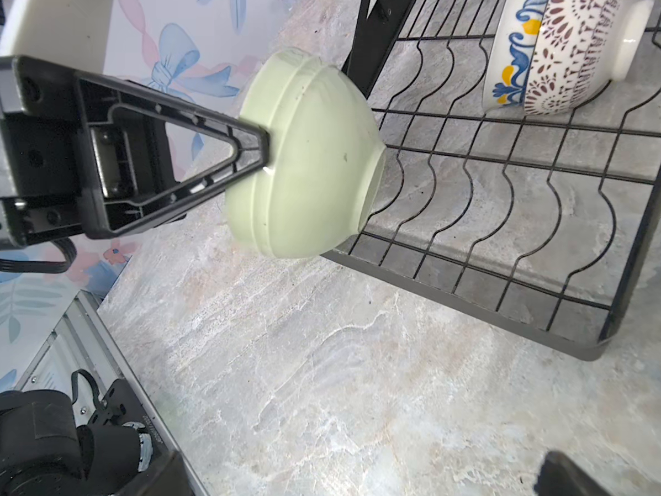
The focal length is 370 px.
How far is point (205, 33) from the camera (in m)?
0.59
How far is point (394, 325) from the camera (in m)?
0.34
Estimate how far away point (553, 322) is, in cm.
27.8
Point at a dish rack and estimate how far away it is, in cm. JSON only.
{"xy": [517, 209], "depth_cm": 31.6}
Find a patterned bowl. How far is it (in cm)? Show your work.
Location: (595, 20)
Opposite edges: (542, 18), (636, 49)
Size in pixels = √((636 − 542)² + (49 − 18)²) = 99 px
Actual size ≈ 7.0 cm
Depth = focal length × actual size ÷ size in pixels = 370 × 7.0 ÷ 99 = 26.2 cm
